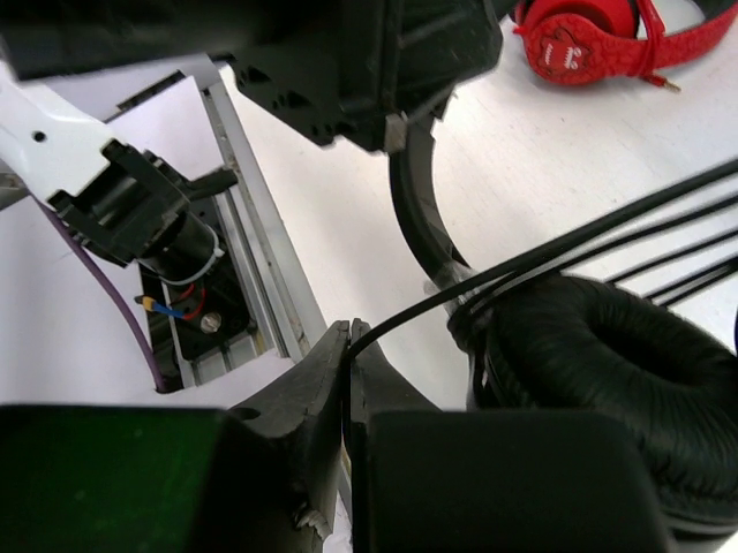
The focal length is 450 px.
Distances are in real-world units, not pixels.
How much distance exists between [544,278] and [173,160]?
1.682ft

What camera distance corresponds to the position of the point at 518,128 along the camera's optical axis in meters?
0.405

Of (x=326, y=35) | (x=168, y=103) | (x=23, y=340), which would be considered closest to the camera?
(x=326, y=35)

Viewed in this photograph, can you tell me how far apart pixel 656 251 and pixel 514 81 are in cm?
21.5

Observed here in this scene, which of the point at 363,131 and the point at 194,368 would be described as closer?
the point at 363,131

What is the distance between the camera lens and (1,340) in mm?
479

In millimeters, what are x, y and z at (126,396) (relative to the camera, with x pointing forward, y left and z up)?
(401, 217, -102)

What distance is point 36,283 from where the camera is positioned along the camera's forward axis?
50.4 cm

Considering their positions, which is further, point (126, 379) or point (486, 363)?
point (126, 379)

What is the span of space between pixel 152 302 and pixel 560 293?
1.217 feet

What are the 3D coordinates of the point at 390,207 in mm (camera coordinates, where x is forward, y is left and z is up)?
(407, -19, 68)

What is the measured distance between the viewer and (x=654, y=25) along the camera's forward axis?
0.337 meters

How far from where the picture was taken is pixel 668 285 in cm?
30.2

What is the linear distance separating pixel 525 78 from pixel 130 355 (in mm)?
456

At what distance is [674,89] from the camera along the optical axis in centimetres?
37.5

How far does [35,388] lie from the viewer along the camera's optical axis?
0.435 meters

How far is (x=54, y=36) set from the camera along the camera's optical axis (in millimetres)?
73

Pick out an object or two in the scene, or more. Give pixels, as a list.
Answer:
- cable [554, 249]
